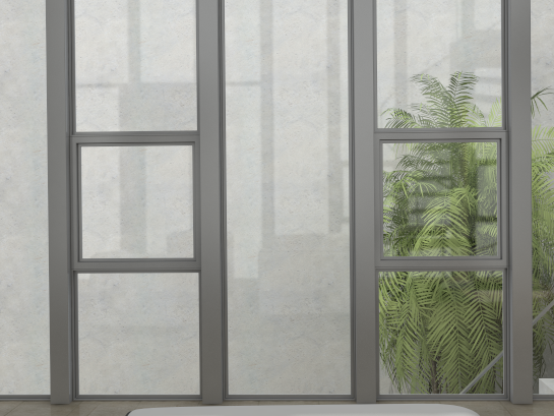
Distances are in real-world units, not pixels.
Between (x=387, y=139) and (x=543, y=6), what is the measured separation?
3.98 ft

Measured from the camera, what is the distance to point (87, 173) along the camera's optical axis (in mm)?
5479

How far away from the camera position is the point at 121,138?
543 centimetres

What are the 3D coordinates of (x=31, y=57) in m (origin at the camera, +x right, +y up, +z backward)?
(-1.50, 0.92, -5.48)

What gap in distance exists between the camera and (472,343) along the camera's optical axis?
17.8ft

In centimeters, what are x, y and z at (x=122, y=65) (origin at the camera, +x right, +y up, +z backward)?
(-94, 86, -546)

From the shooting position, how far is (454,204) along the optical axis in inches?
212

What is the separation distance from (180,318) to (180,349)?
0.61ft

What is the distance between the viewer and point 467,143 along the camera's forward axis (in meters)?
5.38

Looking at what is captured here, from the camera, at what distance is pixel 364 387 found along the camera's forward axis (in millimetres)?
5329

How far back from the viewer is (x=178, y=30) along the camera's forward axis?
17.8 feet

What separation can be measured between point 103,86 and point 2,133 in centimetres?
68

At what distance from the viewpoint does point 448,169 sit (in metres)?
5.39

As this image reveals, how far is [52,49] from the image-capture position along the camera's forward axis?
17.6 ft

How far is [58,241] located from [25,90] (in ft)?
3.12

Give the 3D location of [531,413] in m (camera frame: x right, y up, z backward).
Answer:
(1.43, -1.15, -5.08)

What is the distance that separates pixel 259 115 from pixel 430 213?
3.88 ft

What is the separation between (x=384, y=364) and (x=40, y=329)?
210 centimetres
